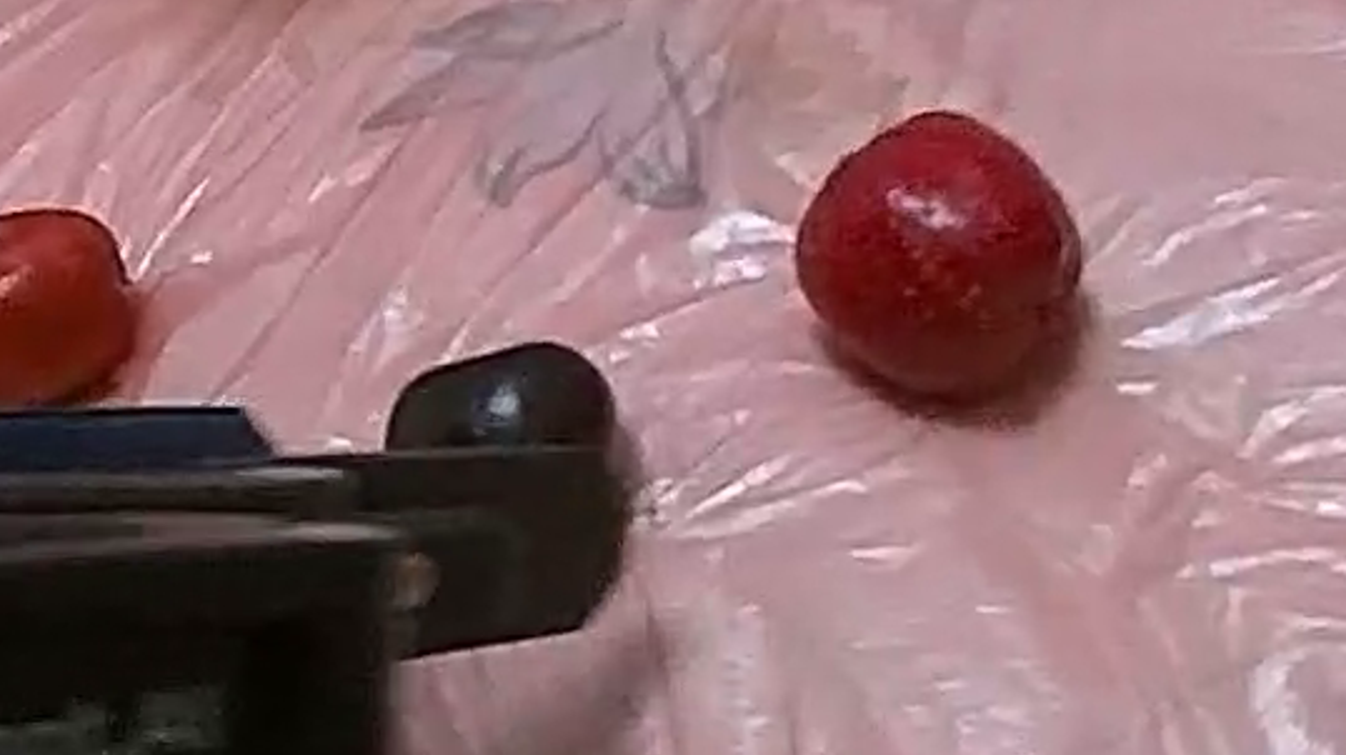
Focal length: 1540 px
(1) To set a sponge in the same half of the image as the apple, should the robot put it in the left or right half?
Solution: right
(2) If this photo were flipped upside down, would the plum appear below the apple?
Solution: no
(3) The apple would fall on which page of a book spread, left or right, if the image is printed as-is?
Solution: right
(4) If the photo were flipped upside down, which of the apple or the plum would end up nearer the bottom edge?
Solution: the apple
